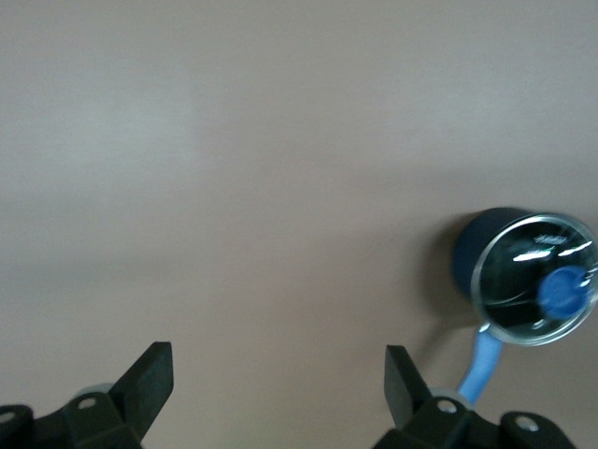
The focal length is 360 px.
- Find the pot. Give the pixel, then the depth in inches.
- column 486, row 253, 18 inches
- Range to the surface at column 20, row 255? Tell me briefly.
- Measured from the camera, the surface at column 20, row 255 is 20 inches away.
